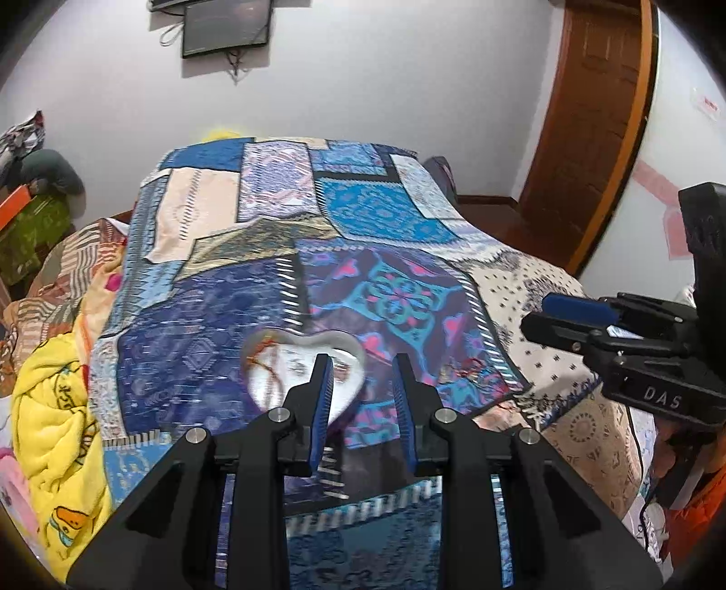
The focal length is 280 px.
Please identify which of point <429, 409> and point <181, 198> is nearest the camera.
point <429, 409>
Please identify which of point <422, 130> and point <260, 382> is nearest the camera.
point <260, 382>
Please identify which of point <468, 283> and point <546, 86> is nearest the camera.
point <468, 283>
